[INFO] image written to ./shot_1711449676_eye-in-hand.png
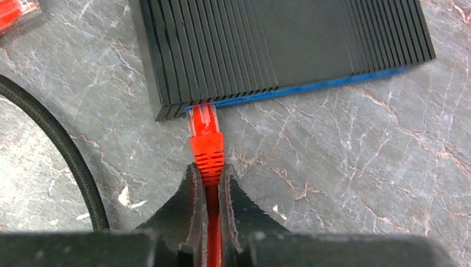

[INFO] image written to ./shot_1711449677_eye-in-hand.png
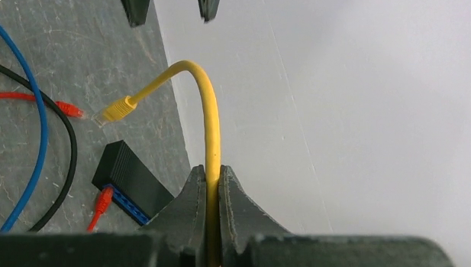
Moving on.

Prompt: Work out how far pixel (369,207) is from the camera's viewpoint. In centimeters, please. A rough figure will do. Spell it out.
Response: Fifty-nine centimetres

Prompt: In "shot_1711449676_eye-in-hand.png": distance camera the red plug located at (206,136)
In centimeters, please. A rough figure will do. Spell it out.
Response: Fourteen centimetres

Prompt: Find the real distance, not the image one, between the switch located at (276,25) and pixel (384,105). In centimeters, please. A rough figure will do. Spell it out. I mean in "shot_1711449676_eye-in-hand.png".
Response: Nine centimetres

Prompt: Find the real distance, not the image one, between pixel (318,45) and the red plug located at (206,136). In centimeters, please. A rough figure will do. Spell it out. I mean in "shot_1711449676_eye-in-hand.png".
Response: Seven centimetres

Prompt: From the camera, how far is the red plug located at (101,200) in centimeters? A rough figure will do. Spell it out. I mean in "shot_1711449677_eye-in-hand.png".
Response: Thirty-eight centimetres

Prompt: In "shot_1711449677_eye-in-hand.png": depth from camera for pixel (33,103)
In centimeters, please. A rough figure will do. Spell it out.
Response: Thirty-four centimetres

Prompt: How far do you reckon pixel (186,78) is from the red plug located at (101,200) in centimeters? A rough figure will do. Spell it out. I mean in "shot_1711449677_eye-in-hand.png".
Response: Thirty-nine centimetres

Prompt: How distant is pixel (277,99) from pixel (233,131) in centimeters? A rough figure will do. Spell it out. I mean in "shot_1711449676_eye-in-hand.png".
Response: Three centimetres

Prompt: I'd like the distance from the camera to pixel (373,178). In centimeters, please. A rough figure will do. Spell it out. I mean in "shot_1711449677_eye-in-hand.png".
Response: Sixty centimetres

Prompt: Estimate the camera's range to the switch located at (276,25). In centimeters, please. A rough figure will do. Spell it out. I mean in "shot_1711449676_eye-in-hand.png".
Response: Fifteen centimetres

